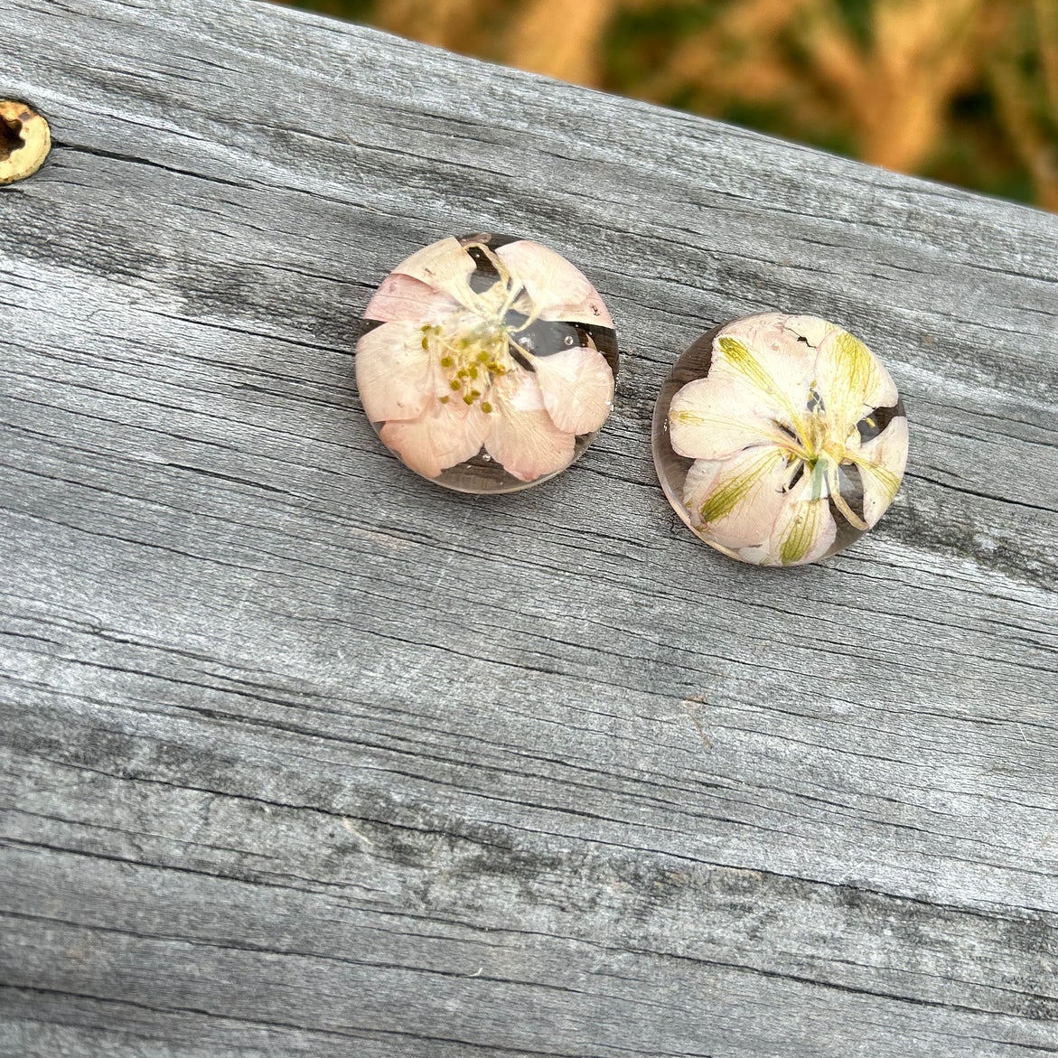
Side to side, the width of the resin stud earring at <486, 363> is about 16 mm.
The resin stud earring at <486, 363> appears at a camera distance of 114 mm.
